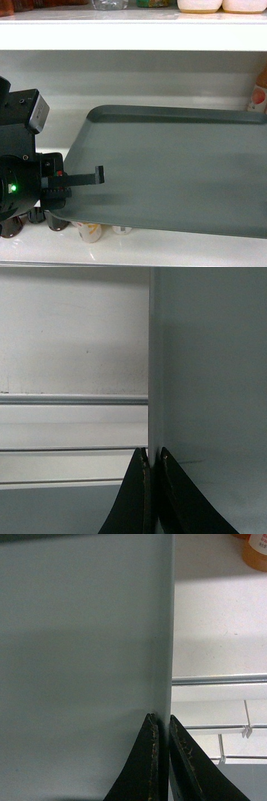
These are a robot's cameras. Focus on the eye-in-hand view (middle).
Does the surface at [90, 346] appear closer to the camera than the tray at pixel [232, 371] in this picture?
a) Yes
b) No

b) No

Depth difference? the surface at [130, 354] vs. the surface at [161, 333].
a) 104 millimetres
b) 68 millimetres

a) 104 millimetres

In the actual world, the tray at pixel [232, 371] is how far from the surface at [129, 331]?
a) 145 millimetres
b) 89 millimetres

a) 145 millimetres

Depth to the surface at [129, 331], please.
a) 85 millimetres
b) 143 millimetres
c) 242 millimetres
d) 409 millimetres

c) 242 millimetres

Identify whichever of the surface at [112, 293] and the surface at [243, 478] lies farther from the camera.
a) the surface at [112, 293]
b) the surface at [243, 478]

a) the surface at [112, 293]

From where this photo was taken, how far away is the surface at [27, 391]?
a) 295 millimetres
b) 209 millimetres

b) 209 millimetres

